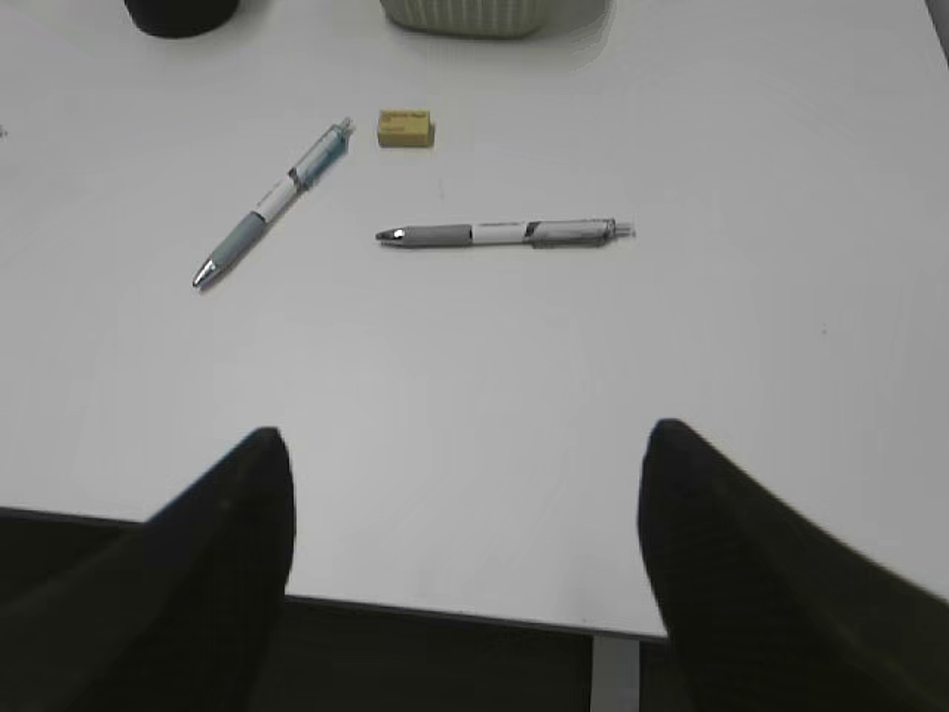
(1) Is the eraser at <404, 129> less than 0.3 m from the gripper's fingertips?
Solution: no
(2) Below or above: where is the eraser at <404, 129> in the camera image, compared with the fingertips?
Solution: above
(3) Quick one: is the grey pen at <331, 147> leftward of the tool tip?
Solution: yes
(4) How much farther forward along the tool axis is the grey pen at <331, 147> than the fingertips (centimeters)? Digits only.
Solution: 35.4
